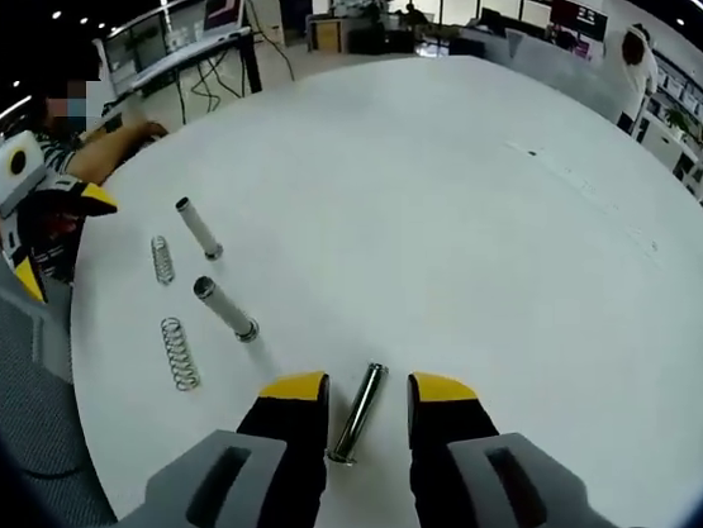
| the point at <175, 160> observed depth | 32.7 cm |
| the point at <164, 171> observed depth | 31.2 cm |
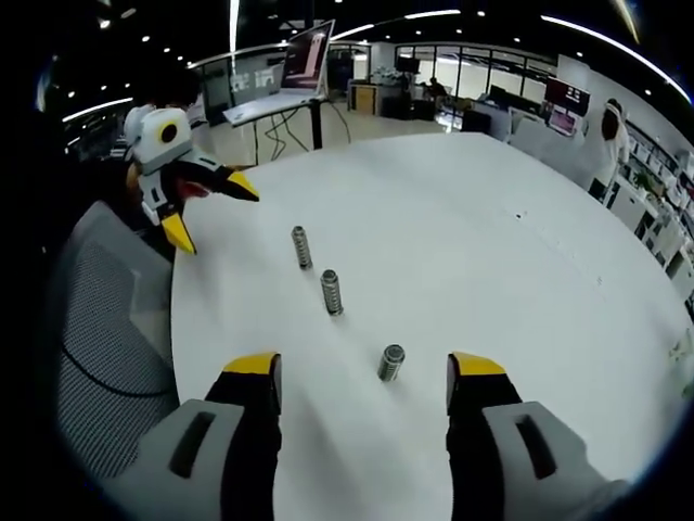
| the point at <411, 217> observed depth | 36.0 cm |
| the point at <410, 376> observed depth | 18.4 cm |
